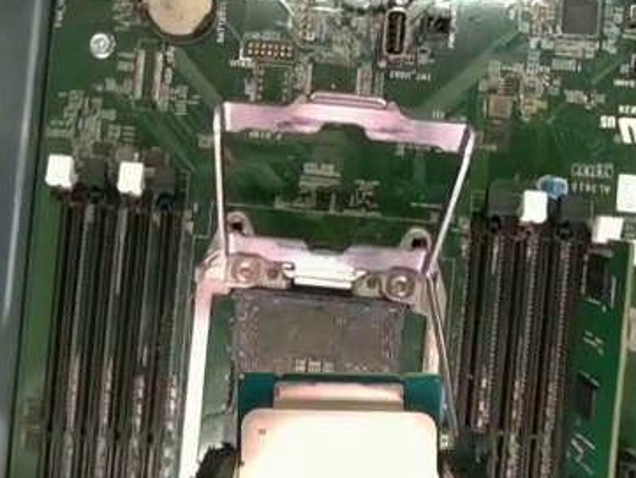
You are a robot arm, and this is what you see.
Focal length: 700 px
(1) For this image, determine the depth of the open socket @ (319, 344). (Unit: centimeters) No need to be exact. Answer in a sentence.
Solution: From where the picture was taken, the open socket @ (319, 344) is about 21 cm away.
(2) Please report the distance between the lens and the spot at pixel (196, 358). (Unit: centimeters) No need to be exact. Answer in a sentence.
Solution: The image puts the spot at pixel (196, 358) at a depth of 22 cm.
(3) distance from camera to the spot at pixel (244, 80), in centimeters? No need to be exact. Answer in a sentence.
Solution: The spot at pixel (244, 80) has a depth from the camera of 21 cm.
(4) What's the distance to the spot at pixel (7, 184) from the camera position, in centimeters? No need to be exact. Answer in a sentence.
Solution: The range from the camera to the spot at pixel (7, 184) is 20 cm.
(5) distance camera the spot at pixel (490, 385)
(Unit: centimeters) No need to be exact. Answer in a sentence.
Solution: In camera coordinates, the spot at pixel (490, 385) has a depth of 22 cm.
